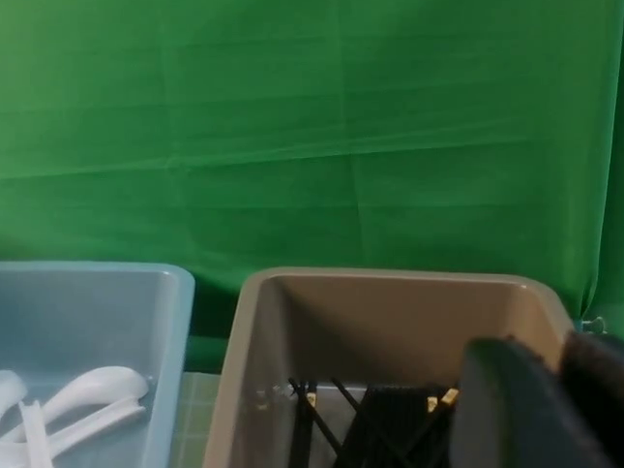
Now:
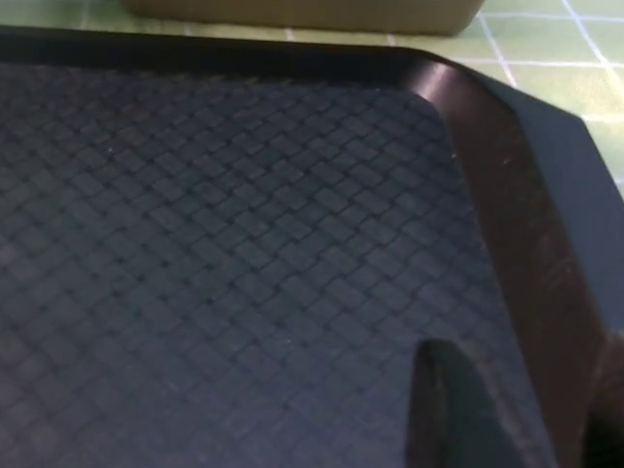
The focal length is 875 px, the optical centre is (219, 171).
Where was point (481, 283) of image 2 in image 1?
out of view
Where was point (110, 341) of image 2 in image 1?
out of view
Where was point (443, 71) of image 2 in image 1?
out of view
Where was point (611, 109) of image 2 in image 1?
out of view
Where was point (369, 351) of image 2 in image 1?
out of view
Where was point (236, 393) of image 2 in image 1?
out of view
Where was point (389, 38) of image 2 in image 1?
out of view
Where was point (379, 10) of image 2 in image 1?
out of view
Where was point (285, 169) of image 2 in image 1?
out of view
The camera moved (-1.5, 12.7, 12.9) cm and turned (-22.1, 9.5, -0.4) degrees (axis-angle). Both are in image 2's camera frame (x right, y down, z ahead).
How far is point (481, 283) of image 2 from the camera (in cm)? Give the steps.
In image 1: out of view, so can't triangulate
Depth ≈ 28.2 cm
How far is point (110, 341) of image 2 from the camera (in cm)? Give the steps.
In image 1: out of view, so can't triangulate
Depth ≈ 25.6 cm
